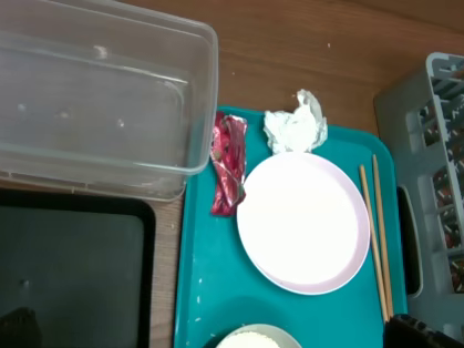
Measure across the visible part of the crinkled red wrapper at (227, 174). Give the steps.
Real size ~ 12.9 cm
Edges: (225, 215), (230, 116)
Size in the image = sqrt((230 - 225)**2 + (215 - 116)**2) = 99 px
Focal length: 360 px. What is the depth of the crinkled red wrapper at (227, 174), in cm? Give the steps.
Distance from the camera = focal length * real size / size in the image = 360 * 12.9 / 99 = 46.9 cm
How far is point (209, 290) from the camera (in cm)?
42.6
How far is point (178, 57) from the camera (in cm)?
45.6
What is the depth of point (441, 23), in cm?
66.6
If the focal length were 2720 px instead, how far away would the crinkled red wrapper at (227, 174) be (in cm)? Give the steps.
Distance from the camera = focal length * real size / size in the image = 2720 * 12.9 / 99 = 354.4 cm
